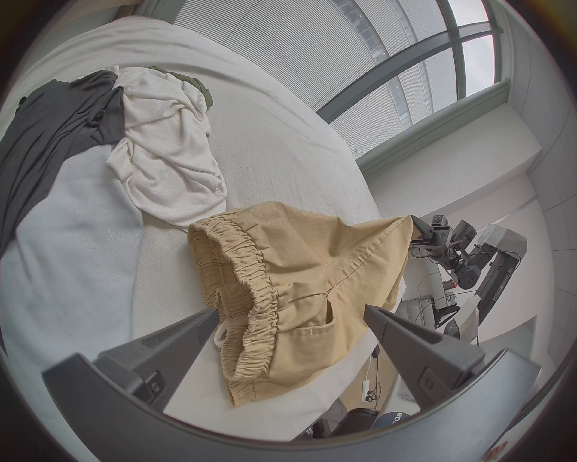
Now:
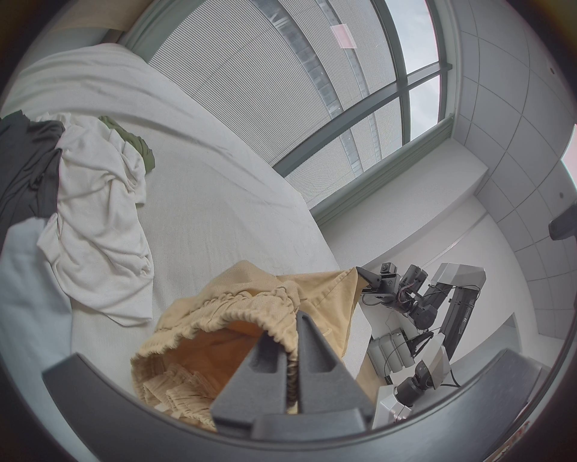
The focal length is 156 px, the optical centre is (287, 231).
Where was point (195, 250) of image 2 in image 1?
[260, 177]
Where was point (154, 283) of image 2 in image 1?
[226, 201]
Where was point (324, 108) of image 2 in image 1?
[366, 52]
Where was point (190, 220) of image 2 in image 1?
[253, 151]
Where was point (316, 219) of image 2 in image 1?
[361, 169]
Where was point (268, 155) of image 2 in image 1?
[310, 101]
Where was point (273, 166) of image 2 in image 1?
[317, 112]
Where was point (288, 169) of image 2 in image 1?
[332, 117]
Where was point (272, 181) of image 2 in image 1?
[318, 126]
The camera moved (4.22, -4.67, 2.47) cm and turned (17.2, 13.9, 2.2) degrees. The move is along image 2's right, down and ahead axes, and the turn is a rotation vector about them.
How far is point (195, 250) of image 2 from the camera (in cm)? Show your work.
In image 1: (260, 177)
Lens distortion: too large to triangulate
Depth ≈ 25.0 cm
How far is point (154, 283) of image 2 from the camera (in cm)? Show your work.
In image 1: (226, 201)
Lens distortion: too large to triangulate
Depth ≈ 16.2 cm
